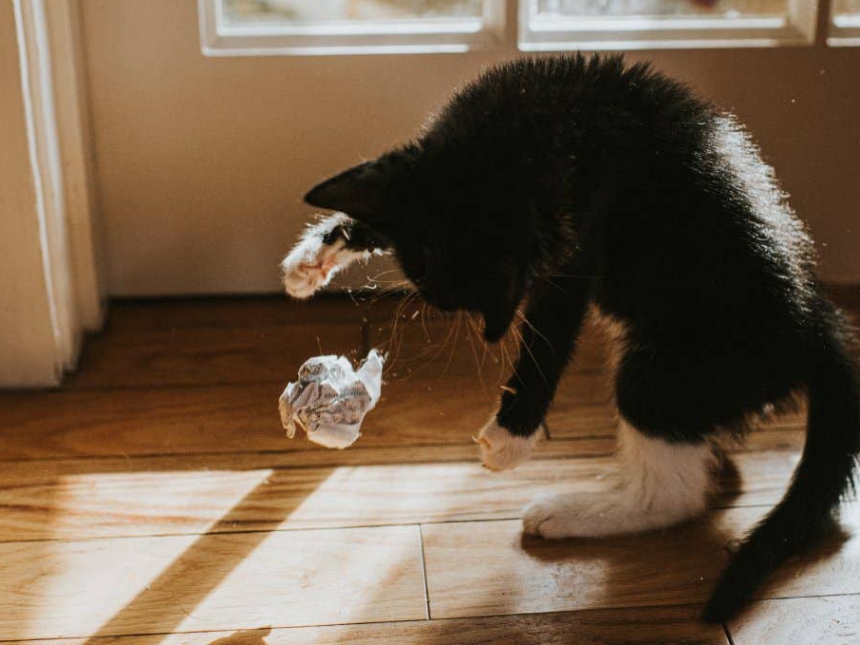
What is the distance between the camera and point column 747, row 4? -> 95.6 cm
what depth is the black and white kitten at column 629, row 260 at -> 75.4 cm
Length of the straight line joining the black and white kitten at column 629, row 260 and the crumpled plastic wrapper at column 331, row 398? -> 12.7 cm
Depth reading at the crumpled plastic wrapper? -> 76.9 cm
Of point column 738, row 1 and point column 312, row 547, which sits deeper in the scene? -> point column 738, row 1
